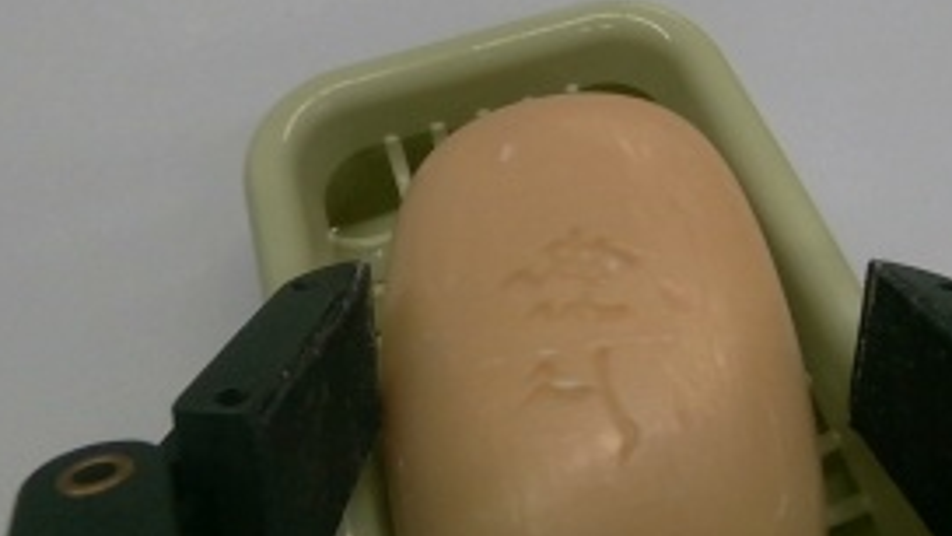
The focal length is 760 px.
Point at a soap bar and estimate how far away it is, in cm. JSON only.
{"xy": [603, 492], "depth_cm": 7.3}
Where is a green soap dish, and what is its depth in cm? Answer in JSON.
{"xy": [348, 138], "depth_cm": 13.6}
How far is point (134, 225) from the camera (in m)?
0.158
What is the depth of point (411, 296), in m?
0.088
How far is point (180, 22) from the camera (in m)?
0.183
